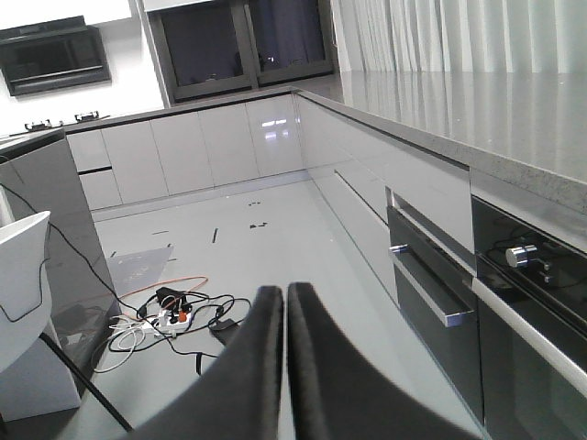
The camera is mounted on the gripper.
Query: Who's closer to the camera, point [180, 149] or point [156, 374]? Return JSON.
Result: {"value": "point [156, 374]"}
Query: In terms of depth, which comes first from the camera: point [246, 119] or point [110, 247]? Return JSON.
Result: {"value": "point [110, 247]"}
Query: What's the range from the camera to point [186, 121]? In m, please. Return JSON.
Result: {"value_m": 3.71}
